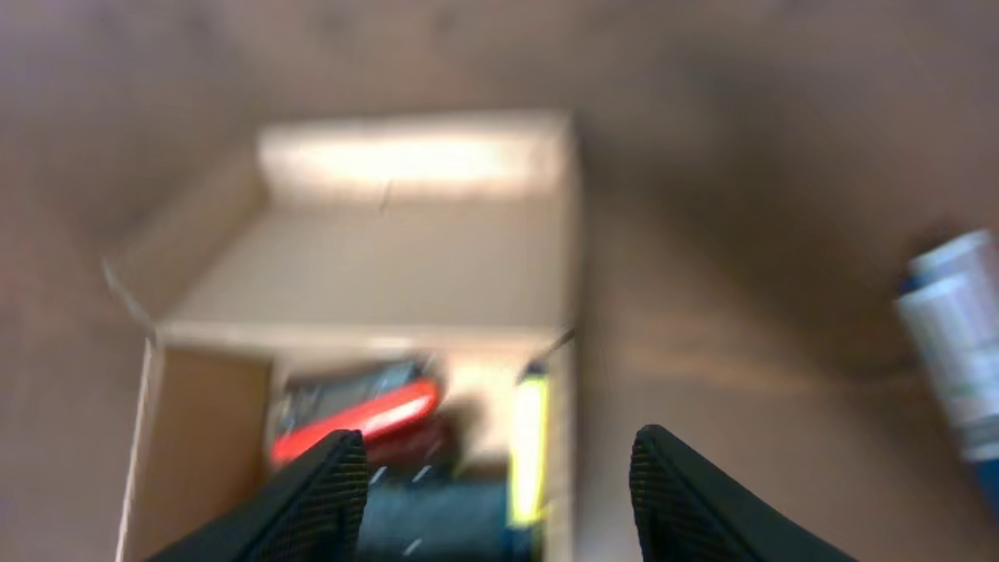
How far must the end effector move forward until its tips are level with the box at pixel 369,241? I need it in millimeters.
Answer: 197 millimeters
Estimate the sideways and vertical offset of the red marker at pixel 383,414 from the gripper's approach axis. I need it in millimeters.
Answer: 65 millimeters to the left; 121 millimeters down
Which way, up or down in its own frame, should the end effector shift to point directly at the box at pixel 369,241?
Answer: down
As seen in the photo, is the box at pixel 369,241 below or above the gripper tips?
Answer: above
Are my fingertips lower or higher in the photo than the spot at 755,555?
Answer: higher
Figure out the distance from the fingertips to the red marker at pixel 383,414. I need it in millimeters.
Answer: 212 millimeters
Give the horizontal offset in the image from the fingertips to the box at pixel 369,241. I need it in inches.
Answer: 3 inches to the left
